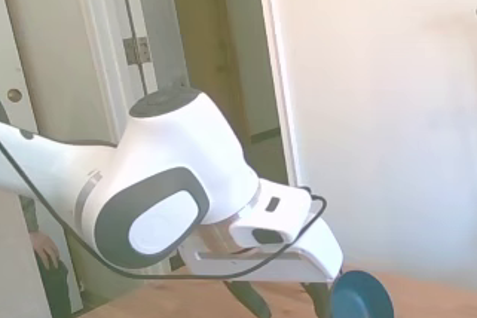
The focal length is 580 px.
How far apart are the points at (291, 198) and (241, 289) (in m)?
0.17
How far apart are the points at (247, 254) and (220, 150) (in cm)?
15.3
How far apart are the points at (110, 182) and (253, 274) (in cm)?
22.2
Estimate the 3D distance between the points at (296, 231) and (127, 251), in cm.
16.8
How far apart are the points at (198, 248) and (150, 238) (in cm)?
15.8
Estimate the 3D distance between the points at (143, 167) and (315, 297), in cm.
27.1
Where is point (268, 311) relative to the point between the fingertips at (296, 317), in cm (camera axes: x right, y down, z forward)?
-3.8, -0.4, 1.5
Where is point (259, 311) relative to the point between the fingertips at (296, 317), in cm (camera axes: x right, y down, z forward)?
-4.8, -0.8, -0.2
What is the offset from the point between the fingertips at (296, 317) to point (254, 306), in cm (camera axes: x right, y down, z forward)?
-5.3, -1.5, -0.6
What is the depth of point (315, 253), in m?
0.62
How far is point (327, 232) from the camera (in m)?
0.64
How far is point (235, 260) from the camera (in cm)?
68.1
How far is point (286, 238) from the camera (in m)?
0.60
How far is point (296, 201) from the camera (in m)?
0.62
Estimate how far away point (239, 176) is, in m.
0.60
